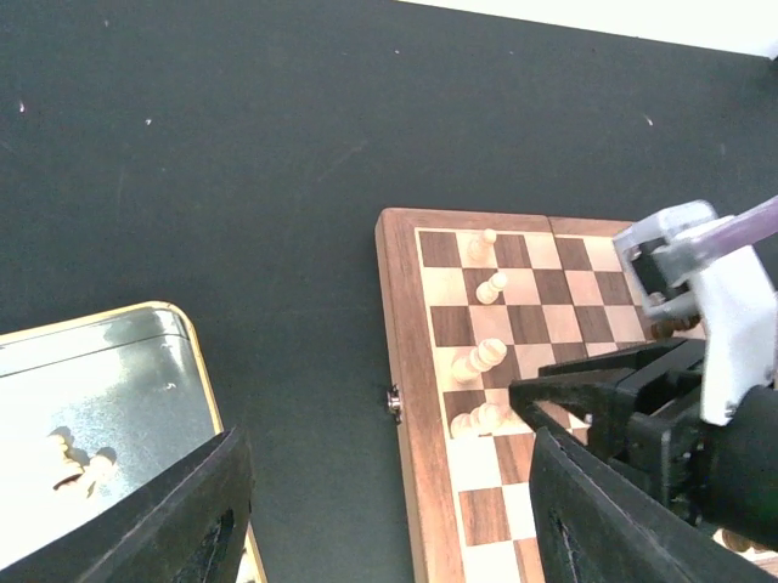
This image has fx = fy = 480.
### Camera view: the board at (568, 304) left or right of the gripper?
right

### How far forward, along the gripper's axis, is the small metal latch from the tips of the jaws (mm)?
178

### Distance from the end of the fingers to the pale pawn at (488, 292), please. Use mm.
255

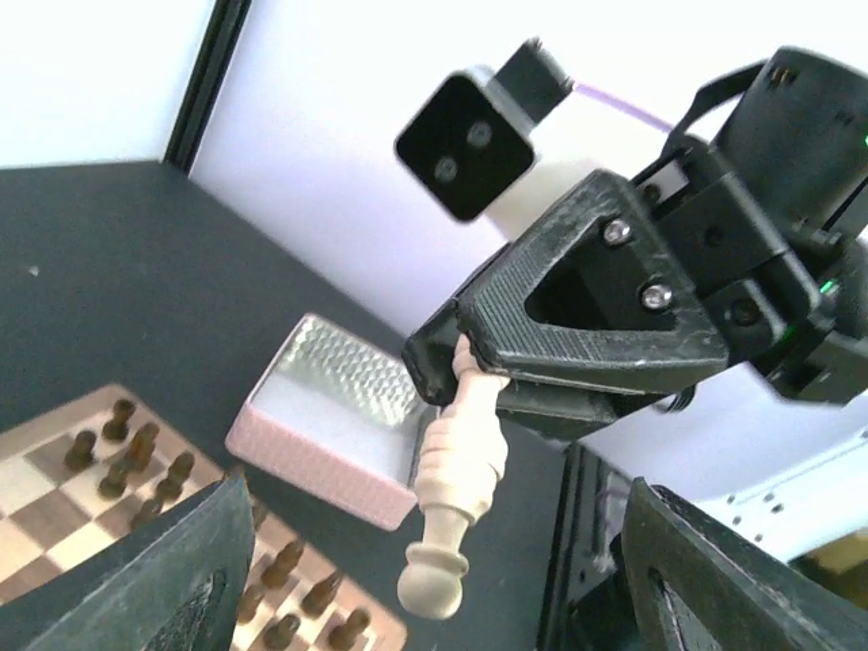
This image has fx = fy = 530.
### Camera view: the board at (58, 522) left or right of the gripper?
left

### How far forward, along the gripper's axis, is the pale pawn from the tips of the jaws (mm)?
9

